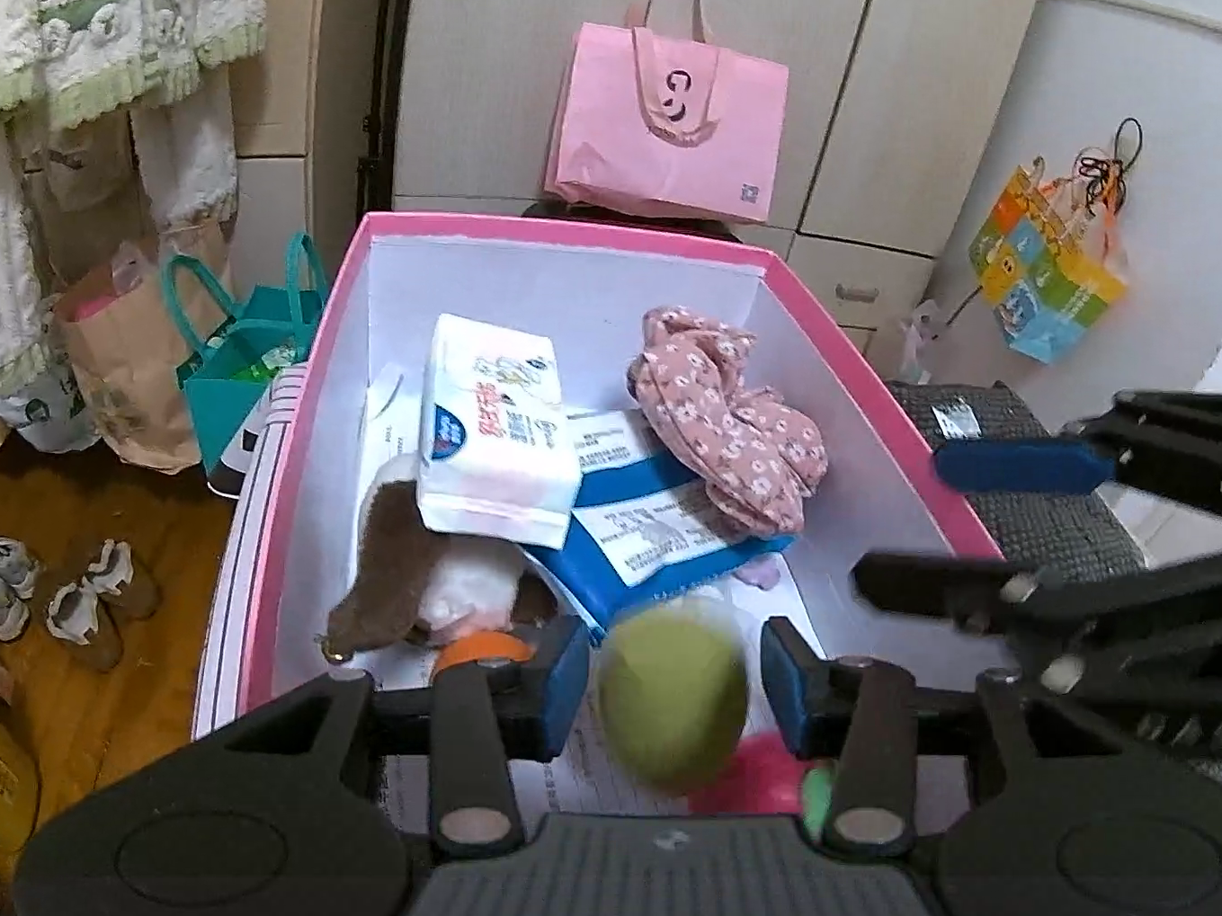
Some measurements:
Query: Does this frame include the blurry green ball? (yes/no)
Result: yes
